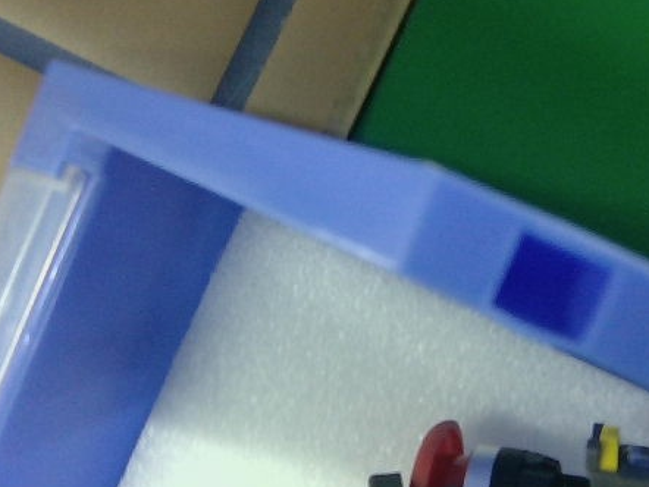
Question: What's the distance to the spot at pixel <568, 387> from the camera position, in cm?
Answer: 17.5 centimetres

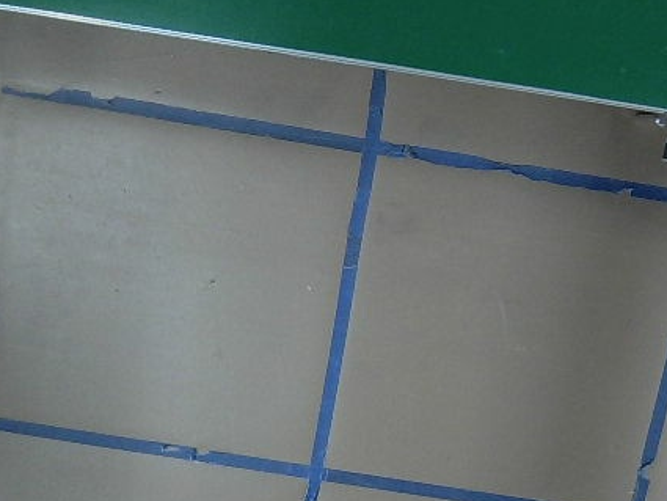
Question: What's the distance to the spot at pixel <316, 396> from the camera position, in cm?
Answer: 52.8 centimetres

